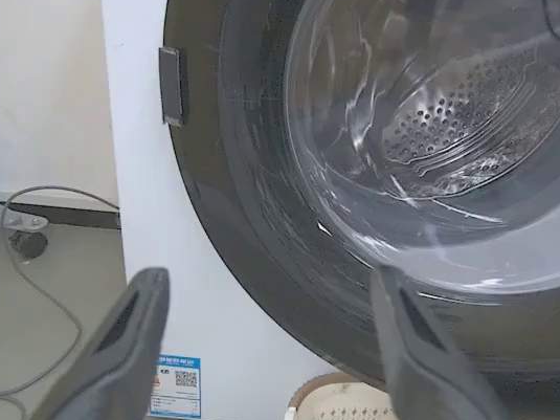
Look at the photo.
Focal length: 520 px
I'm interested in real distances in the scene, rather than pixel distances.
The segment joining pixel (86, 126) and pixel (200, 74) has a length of 74.3 cm.
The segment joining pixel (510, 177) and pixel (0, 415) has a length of 72.5 cm.
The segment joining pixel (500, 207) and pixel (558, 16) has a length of 18.2 cm.
